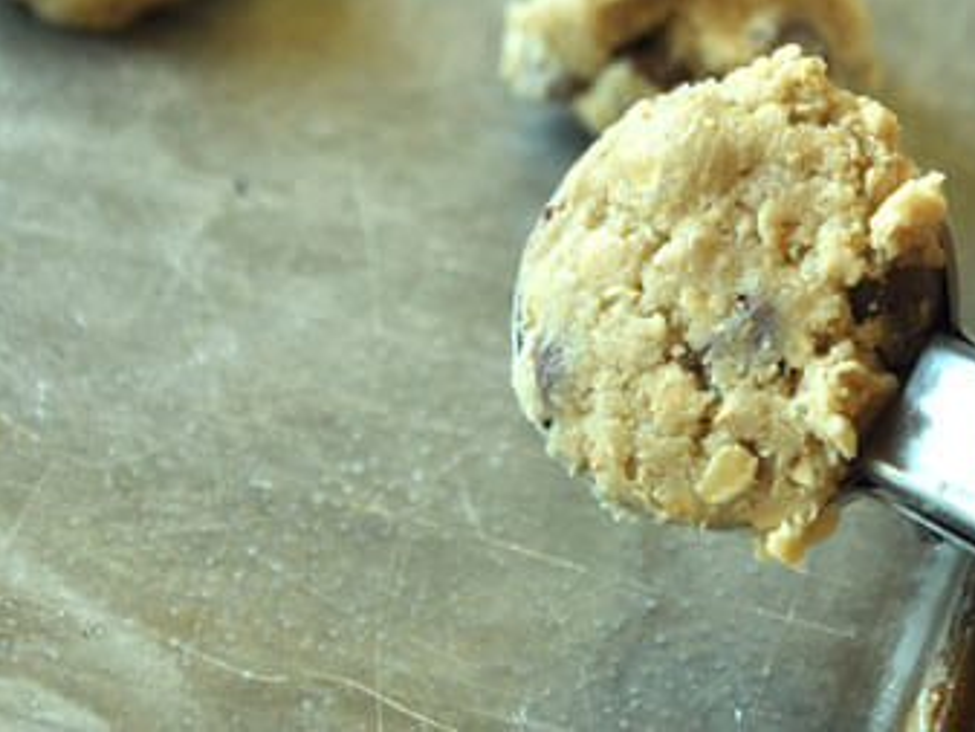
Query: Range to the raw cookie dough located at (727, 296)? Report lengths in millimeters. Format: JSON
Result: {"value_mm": 256}
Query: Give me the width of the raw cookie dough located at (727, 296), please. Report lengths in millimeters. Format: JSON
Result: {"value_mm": 43}
